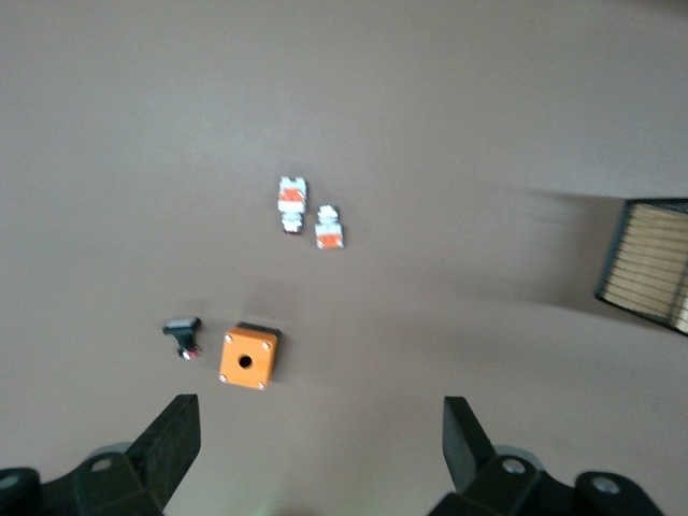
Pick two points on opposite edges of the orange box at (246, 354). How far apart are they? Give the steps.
Real size: about 7.7 cm
Edges: (223, 350), (273, 360)
Size in the image = sqrt((273 - 223)^2 + (360 - 350)^2) = 51 px
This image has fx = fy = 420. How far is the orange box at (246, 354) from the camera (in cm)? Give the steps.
Distance = focal length * real size / size in the image = 420 * 7.7 / 51 = 63.4 cm
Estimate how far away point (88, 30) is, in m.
0.62
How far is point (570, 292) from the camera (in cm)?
64.4
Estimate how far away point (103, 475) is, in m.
0.10
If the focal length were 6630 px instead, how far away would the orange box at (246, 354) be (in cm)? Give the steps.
Distance = focal length * real size / size in the image = 6630 * 7.7 / 51 = 1001.0 cm
